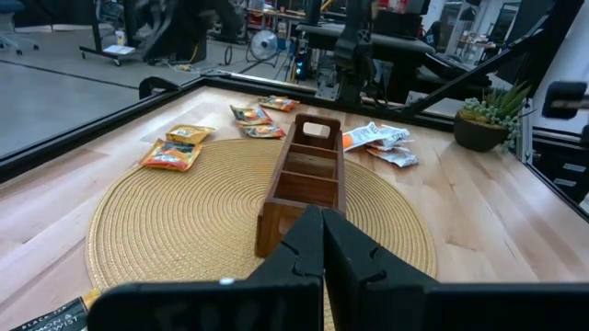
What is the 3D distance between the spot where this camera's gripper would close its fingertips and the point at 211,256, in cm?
19.6

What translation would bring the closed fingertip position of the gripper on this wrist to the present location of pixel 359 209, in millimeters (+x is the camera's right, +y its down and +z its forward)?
(68, 33, 266)

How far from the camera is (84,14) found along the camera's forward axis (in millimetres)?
3550

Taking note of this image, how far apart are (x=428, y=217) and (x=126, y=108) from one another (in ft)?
1.680

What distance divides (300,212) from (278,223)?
2.3 centimetres

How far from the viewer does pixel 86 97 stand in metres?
2.651

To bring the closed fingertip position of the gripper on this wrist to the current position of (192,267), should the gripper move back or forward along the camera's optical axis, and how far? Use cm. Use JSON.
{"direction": "forward", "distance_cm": 15.0}

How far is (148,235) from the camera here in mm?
284

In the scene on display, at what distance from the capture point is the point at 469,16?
2910mm

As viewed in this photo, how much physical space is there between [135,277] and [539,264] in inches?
16.33

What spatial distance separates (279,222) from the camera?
0.857 feet

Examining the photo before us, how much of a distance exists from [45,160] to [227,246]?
277 millimetres

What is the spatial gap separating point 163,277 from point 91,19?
14.123ft

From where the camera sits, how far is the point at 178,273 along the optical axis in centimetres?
25.0

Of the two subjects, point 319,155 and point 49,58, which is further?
point 49,58

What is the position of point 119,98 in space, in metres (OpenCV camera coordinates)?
(-1.642, -0.641, 2.727)

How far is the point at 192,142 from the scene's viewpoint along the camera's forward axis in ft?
1.507

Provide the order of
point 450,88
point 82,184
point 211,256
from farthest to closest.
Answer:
1. point 450,88
2. point 82,184
3. point 211,256

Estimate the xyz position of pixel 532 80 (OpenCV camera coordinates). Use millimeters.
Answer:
(523, -195, 655)

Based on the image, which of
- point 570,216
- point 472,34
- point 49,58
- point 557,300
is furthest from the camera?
point 49,58

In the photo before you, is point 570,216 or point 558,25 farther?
point 558,25

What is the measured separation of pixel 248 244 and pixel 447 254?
0.218 metres

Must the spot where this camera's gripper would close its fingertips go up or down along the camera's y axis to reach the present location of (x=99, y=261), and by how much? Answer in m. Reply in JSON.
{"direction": "down", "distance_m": 0.060}

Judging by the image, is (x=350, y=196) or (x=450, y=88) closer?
(x=350, y=196)

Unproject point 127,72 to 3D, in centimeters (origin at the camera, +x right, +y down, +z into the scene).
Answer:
(-199.2, -112.9, 346.9)

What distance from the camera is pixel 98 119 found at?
0.458 metres

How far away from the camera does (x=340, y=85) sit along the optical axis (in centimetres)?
71.0
